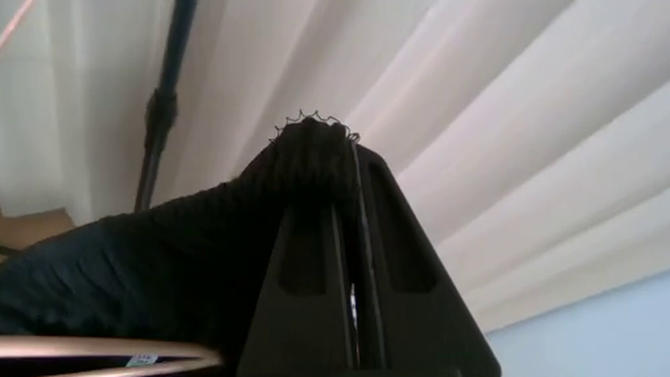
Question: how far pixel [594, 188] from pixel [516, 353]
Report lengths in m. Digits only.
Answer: 0.548

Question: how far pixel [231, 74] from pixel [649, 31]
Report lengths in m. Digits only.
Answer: 0.592

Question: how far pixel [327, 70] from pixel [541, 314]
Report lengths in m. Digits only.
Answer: 0.878

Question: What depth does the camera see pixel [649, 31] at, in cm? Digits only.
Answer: 56.6

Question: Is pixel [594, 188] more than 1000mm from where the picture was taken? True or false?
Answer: False.

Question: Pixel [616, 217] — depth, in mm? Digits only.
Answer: 849

